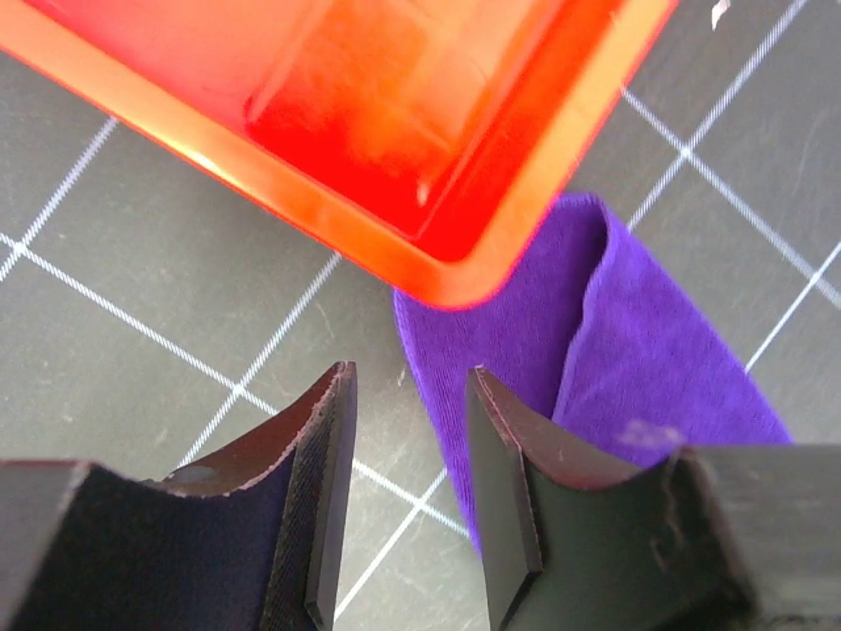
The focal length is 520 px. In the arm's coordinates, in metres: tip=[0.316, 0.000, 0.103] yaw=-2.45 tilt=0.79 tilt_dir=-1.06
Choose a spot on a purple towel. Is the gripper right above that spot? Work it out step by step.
Purple towel: pixel (597, 341)
Spot straight below the gripper: (377, 338)
Error right in the picture ≈ 0.108 m
Error up in the picture ≈ -0.004 m
Picture right, in the arm's axes = (cos(yaw), sin(yaw)) = (cos(-2.45), sin(-2.45)) = (-0.770, -0.638)
Picture up, in the arm's axes = (-sin(yaw), cos(yaw)) = (0.638, -0.770)
Move = error right × picture right + error up × picture up = 0.108 × (-0.770, -0.638) + (-0.004) × (0.638, -0.770) = (-0.086, -0.066) m
Target = tip + move = (0.316, 0.000) + (-0.086, -0.066) = (0.230, -0.066) m
Length of the move = √((-0.086)² + (-0.066)²) = 0.108 m
Lined up (within 0.02 m)? 0.108 ≥ 0.02, so no
